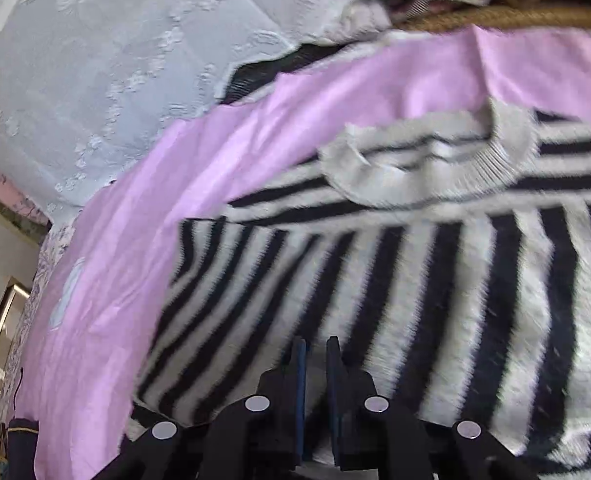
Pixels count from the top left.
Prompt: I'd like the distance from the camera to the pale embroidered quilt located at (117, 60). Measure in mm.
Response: 425mm

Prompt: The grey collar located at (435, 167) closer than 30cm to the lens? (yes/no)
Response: yes

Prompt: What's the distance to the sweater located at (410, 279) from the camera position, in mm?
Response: 129mm

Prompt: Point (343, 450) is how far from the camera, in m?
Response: 0.061m

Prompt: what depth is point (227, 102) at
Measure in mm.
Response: 497mm

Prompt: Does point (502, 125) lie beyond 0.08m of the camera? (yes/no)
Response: yes

